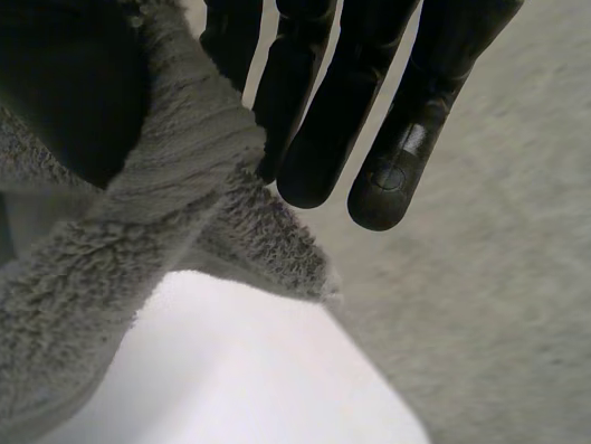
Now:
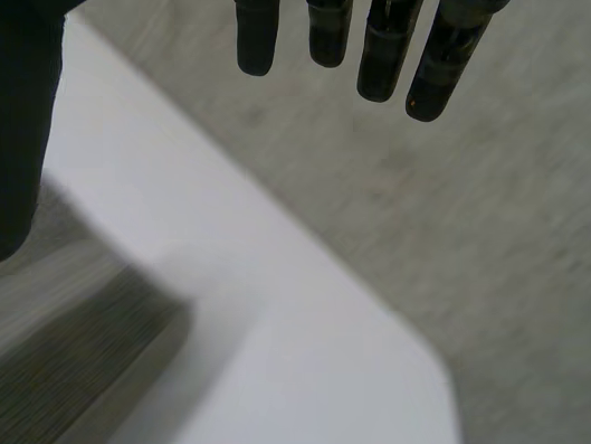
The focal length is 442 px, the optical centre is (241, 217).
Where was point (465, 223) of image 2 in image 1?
[459, 309]
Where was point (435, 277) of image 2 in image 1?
[427, 355]
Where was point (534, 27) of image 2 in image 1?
[534, 149]
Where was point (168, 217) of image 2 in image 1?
[195, 281]
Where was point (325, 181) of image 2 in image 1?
[336, 255]
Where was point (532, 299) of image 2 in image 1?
[514, 387]
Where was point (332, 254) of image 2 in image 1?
[335, 321]
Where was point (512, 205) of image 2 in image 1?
[502, 299]
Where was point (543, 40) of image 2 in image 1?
[541, 161]
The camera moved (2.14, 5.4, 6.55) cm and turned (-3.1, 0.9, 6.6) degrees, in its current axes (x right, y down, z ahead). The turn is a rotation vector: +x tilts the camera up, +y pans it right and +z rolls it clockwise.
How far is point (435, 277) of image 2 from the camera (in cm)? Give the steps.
Match in image 1: (427, 355)
Lens distortion: small
With the camera's turn undone = (427, 355) rotated by (3.1, -0.9, -6.6) degrees = (429, 307)
Shift in y = 307 − 277 = 30 px
Pixels from centre = 307 − 217 = 90 px
Depth = (focal length × move down − pixels from centre × move ahead) ÷ shift = (442 × 5.4 − 90 × 6.55) ÷ 30 = (2386.8 − 589.5) ÷ 30 = 1797.3 ÷ 30 = 59.9 cm
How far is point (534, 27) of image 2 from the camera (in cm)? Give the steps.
Match in image 1: (534, 149)
Lens distortion: small
With the camera's turn undone = (534, 149) rotated by (3.1, -0.9, -6.6) degrees = (516, 92)
Shift in y = 92 − 27 = 65 px
Pixels from centre = 92 − 217 = -125 px
Depth = (focal length × move down − pixels from centre × move ahead) ÷ shift = (442 × 5.4 − (-125) × 6.55) ÷ 65 = (2386.8 − (-818.75)) ÷ 65 = 3205.55 ÷ 65 = 49.3 cm
